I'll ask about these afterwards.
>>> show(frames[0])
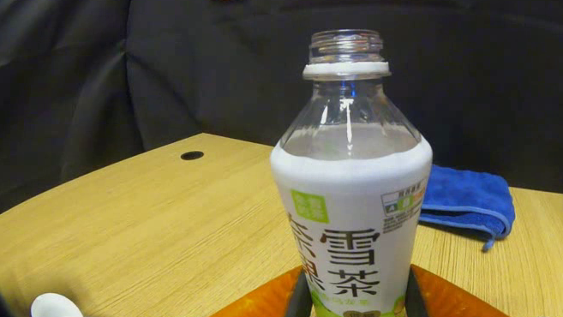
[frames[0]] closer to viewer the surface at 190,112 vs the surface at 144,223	surface at 144,223
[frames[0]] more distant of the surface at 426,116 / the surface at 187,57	surface at 187,57
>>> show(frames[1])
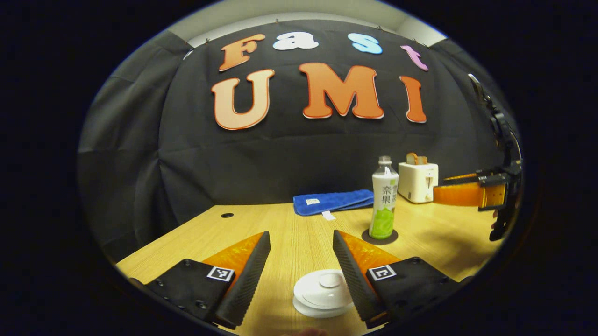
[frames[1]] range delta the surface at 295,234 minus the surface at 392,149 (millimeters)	-175
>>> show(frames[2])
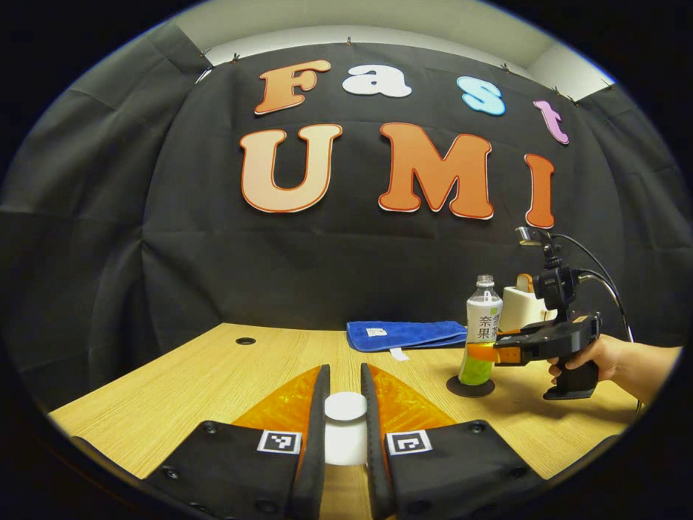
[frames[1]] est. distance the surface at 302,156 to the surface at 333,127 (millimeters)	194
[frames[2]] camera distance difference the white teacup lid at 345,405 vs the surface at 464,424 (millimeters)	35
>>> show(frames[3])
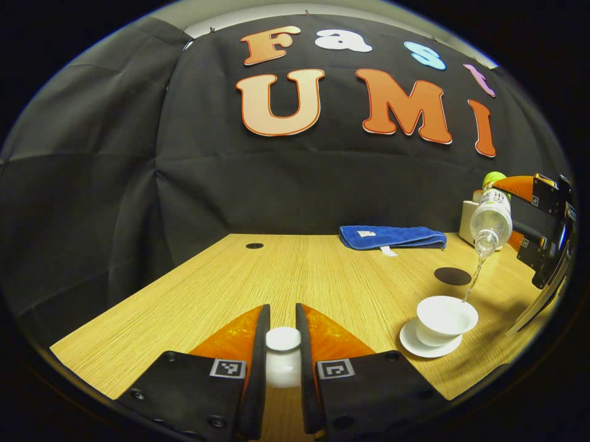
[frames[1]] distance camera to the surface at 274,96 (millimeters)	574
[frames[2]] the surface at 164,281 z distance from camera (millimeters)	594
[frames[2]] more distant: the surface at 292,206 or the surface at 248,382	surface at 292,206
